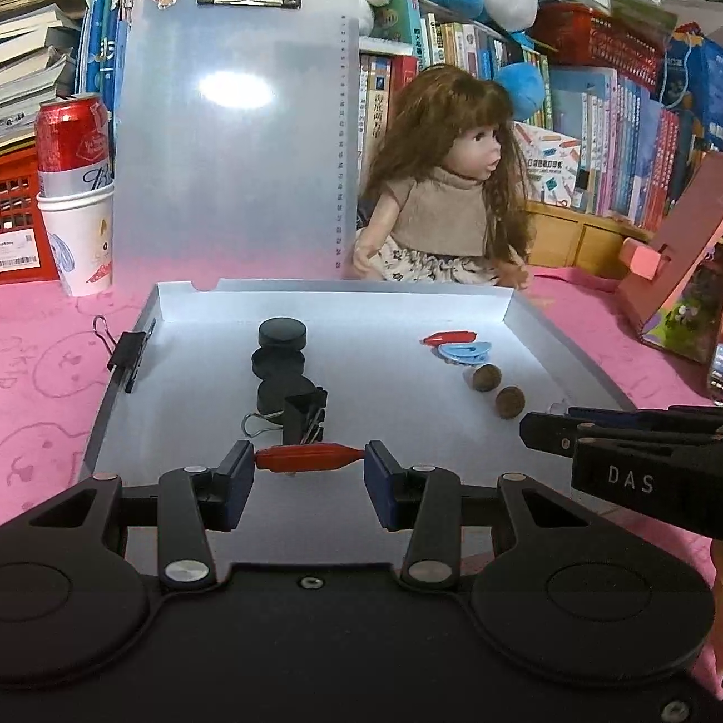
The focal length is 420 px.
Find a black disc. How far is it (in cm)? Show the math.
Position in the image: (287, 332)
Opposite edges: (258, 330), (306, 335)
Apparent span = √((306 − 258)² + (335 − 330)²) = 48 px
Physical span ≈ 3.2 cm
Depth = focal length × physical span / apparent span = 420 × 3.2 / 48 = 28.0 cm
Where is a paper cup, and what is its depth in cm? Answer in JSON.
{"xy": [77, 222], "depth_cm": 29.9}
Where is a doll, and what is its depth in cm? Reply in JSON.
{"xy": [445, 182], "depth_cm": 34.3}
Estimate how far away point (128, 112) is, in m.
0.31
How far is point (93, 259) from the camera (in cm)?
32.7
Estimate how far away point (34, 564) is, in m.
0.05
